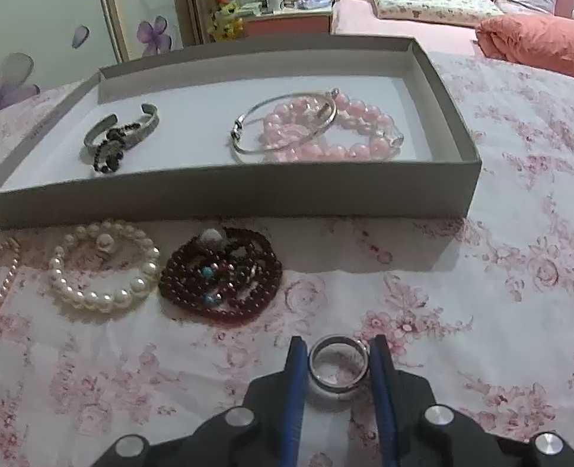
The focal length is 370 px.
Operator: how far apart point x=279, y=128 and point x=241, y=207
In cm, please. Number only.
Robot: 7.2
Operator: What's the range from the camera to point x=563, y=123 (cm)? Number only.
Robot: 23.2
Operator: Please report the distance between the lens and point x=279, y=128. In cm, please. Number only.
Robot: 22.3
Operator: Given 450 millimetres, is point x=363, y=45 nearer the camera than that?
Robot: yes
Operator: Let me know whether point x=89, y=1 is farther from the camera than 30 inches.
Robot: yes
